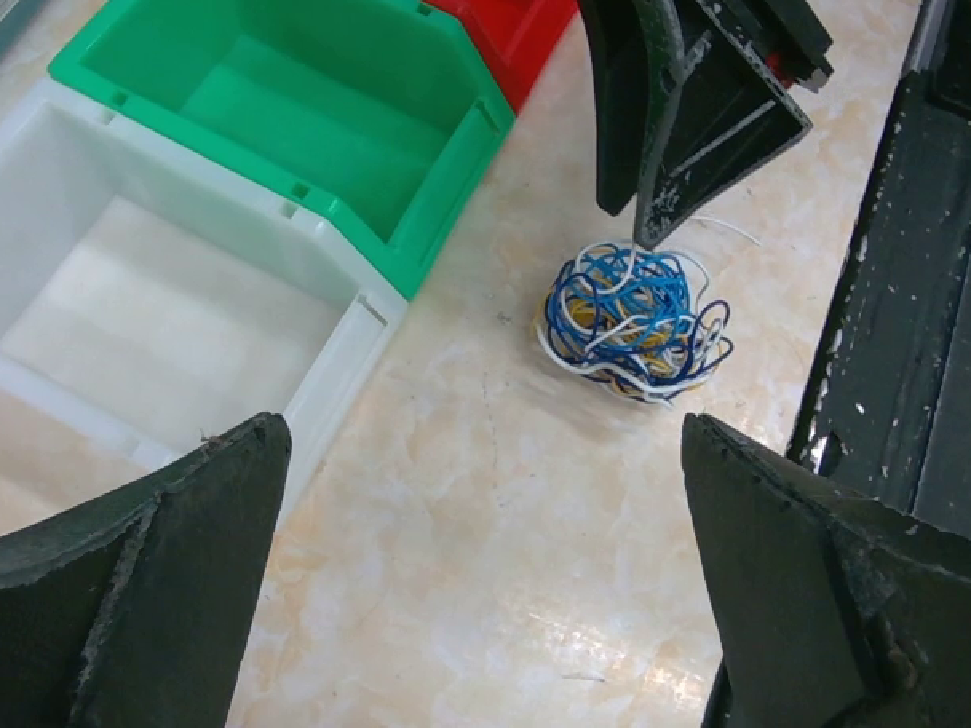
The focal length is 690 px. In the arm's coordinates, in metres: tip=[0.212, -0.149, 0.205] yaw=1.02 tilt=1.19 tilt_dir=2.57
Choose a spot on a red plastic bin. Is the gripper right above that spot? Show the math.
Red plastic bin: pixel (515, 42)
Spot straight below the gripper: (467, 511)
Offset right in the picture ~ 0.022 m
Offset up in the picture ~ 0.237 m
Picture right, in the arm's axes = (cos(yaw), sin(yaw)) = (cos(1.02), sin(1.02)) = (0.523, 0.852)
Picture up, in the arm's axes = (-sin(yaw), cos(yaw)) = (-0.852, 0.523)
Move = offset right * picture right + offset up * picture up = 0.022 * (0.523, 0.852) + 0.237 * (-0.852, 0.523) = (-0.190, 0.143) m
Target = tip + move = (0.212, -0.149) + (-0.190, 0.143) = (0.022, -0.006) m
Length of the move = sqrt((-0.190)**2 + 0.143**2) = 0.238 m
Lined up (within 0.02 m)? 0.238 >= 0.02, so no
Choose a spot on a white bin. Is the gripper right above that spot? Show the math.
White bin: pixel (163, 304)
Spot straight below the gripper: (467, 511)
Offset right in the picture ~ -0.155 m
Offset up in the picture ~ 0.101 m
Picture right, in the arm's axes = (cos(yaw), sin(yaw)) = (cos(1.02), sin(1.02)) = (0.523, 0.852)
Picture up, in the arm's axes = (-sin(yaw), cos(yaw)) = (-0.852, 0.523)
Move = offset right * picture right + offset up * picture up = -0.155 * (0.523, 0.852) + 0.101 * (-0.852, 0.523) = (-0.167, -0.079) m
Target = tip + move = (0.212, -0.149) + (-0.167, -0.079) = (0.045, -0.228) m
Length of the move = sqrt((-0.167)**2 + (-0.079)**2) = 0.185 m
Lined up (within 0.02 m)? 0.185 >= 0.02, so no
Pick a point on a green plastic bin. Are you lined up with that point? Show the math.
Green plastic bin: pixel (304, 74)
Spot straight below the gripper: (467, 511)
Offset right in the picture ~ -0.096 m
Offset up in the picture ~ 0.244 m
Picture right, in the arm's axes = (cos(yaw), sin(yaw)) = (cos(1.02), sin(1.02)) = (0.523, 0.852)
Picture up, in the arm's axes = (-sin(yaw), cos(yaw)) = (-0.852, 0.523)
Move = offset right * picture right + offset up * picture up = -0.096 * (0.523, 0.852) + 0.244 * (-0.852, 0.523) = (-0.258, 0.046) m
Target = tip + move = (0.212, -0.149) + (-0.258, 0.046) = (-0.046, -0.103) m
Length of the move = sqrt((-0.258)**2 + 0.046**2) = 0.262 m
Lined up (within 0.02 m)? 0.262 >= 0.02, so no
